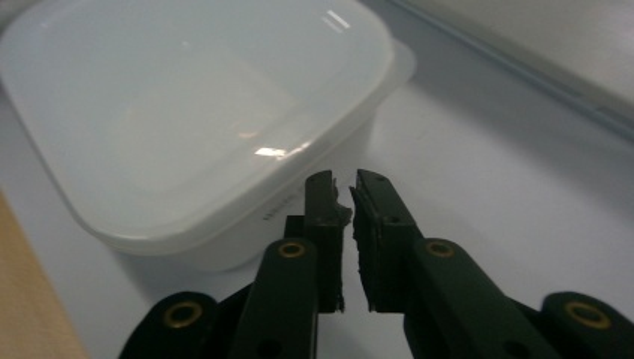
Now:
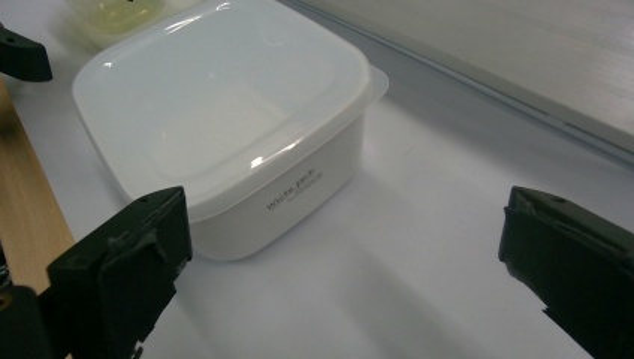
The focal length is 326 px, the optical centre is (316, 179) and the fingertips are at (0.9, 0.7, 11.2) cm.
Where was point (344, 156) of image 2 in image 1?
[355, 146]
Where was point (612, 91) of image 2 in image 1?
out of view
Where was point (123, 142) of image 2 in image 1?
[72, 136]
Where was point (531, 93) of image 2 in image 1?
[565, 71]
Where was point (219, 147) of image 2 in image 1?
[208, 140]
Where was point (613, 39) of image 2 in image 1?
out of view
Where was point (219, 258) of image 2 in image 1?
[213, 269]
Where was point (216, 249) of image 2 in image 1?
[209, 263]
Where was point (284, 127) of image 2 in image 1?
[291, 121]
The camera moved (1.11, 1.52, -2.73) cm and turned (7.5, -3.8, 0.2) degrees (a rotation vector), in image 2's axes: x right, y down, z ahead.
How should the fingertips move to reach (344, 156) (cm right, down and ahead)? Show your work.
Match in image 1: (355, 146)
Lens distortion: small
With the camera's turn undone = (355, 146) rotated by (-7.5, 3.8, -0.2) degrees = (377, 189)
Shift in x = 377 − 344 = 33 px
Pixels from centre = 377 − 316 = 61 px
Depth = (focal length × move right − pixels from centre × move ahead) / shift = (326 × 1.11 − 61 × (-2.73)) / 33 = (361.86 − (-166.53)) / 33 = 528.39 / 33 = 16.0 cm
Right of the camera = (x − centre x) × depth / focal length = (344 − 316) × 16.0 / 326 = 1.4 cm
Down from the camera = (y − centre y) × depth / focal length = (156 − 179) × 16.0 / 326 = -1.1 cm
From the fingertips = (right, down, depth) − fingertips = (1.4, -1.1, 16.0) − (0.9, 0.7, 11.2) = (0.5, -1.8, 4.8) cm
Between the fingers? no
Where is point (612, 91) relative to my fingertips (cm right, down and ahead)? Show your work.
Match in image 1: out of view, so can't triangulate
Estimated depth ≈ 17.7 cm
Right of the camera = (x − centre x) × depth / focal length = (612 − 316) × 17.7 / 326 = 16.1 cm
Down from the camera = (y − centre y) × depth / focal length = (91 − 179) × 17.7 / 326 = -4.8 cm
From the fingertips = (right, down, depth) − fingertips = (16.1, -4.8, 17.7) − (0.9, 0.7, 11.2) = (15.2, -5.5, 6.5) cm
Between the fingers? no
